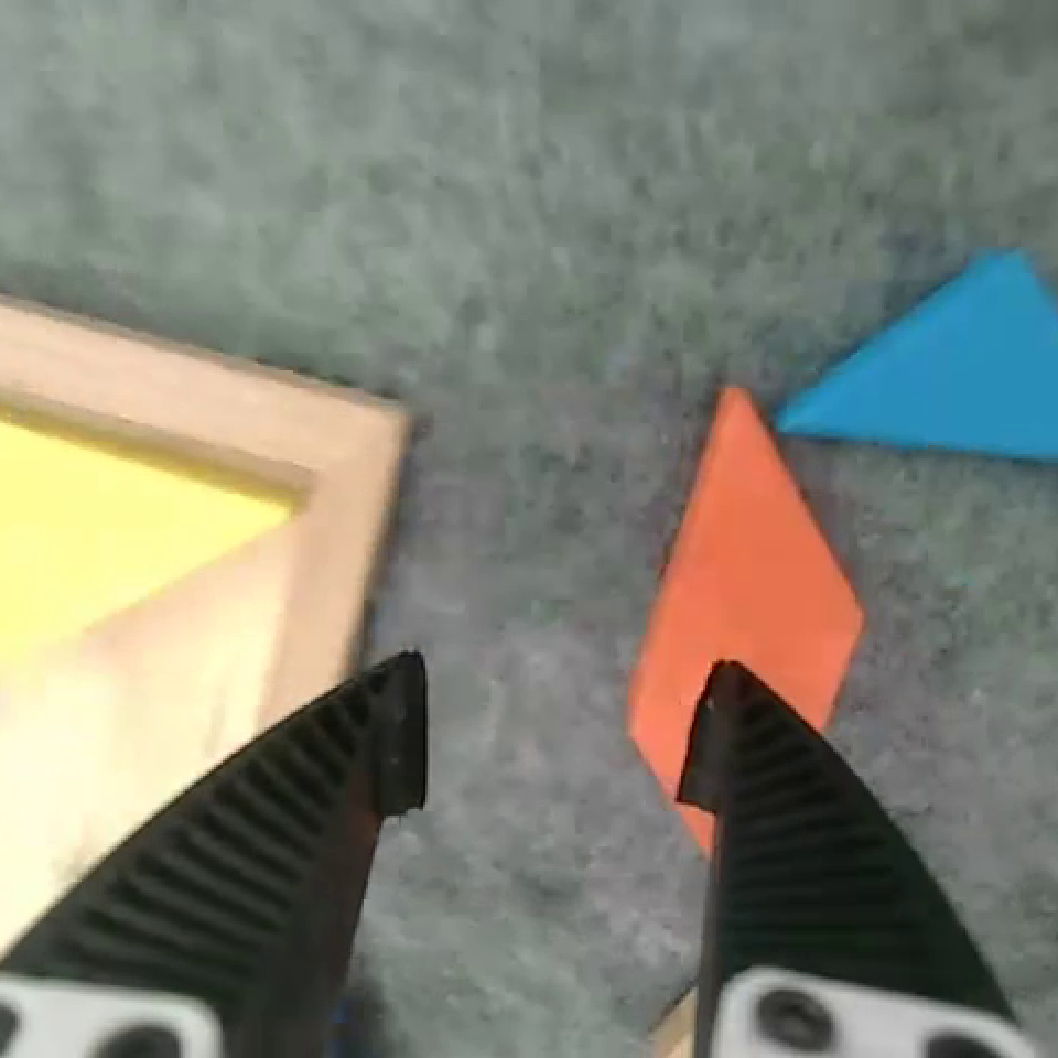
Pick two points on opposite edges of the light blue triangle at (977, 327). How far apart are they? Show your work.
Real size ≈ 2.4 cm
Edges: (965, 450), (985, 255)
Size in pixels = sqrt((985 - 965)^2 + (450 - 255)^2) = 196 px
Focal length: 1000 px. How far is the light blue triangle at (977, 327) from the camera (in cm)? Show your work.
Distance = focal length * real size / size in pixels = 1000 * 2.4 / 196 = 12.2 cm
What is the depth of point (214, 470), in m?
0.133
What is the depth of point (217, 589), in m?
0.143
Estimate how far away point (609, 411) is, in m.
0.137
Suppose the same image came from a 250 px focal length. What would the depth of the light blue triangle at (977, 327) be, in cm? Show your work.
Distance = focal length * real size / size in pixels = 250 * 2.4 / 196 = 3.1 cm
